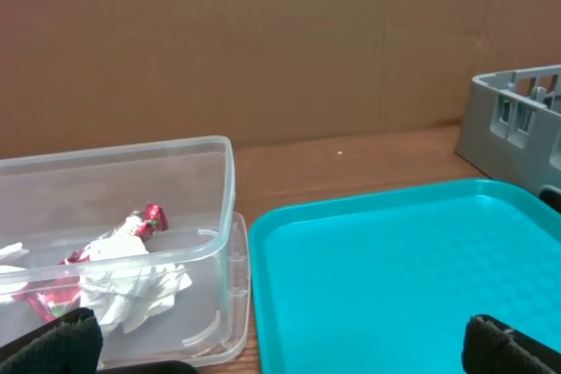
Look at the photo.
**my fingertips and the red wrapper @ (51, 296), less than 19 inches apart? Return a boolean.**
true

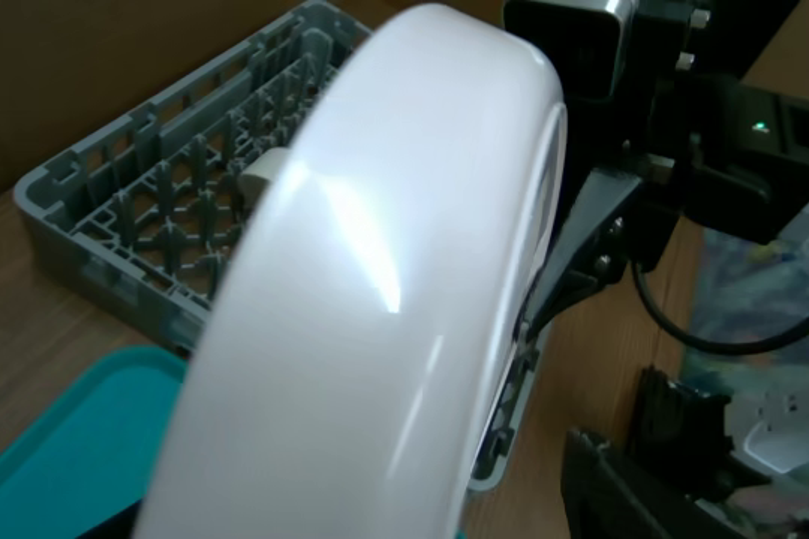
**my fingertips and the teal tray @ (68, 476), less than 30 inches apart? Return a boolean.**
true

